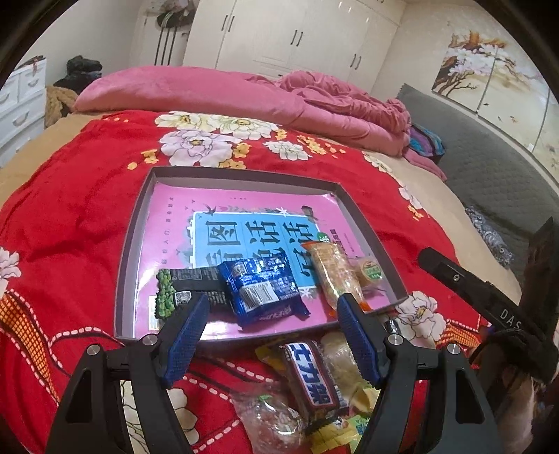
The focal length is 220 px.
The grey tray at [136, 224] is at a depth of 19.6 centimetres.
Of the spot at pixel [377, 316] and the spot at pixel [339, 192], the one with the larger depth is the spot at pixel [339, 192].
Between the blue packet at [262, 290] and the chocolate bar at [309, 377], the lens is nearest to the chocolate bar.
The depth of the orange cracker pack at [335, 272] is 22.2 centimetres.
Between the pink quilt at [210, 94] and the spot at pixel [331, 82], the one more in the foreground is the pink quilt at [210, 94].
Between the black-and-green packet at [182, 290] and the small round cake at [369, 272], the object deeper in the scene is the small round cake.
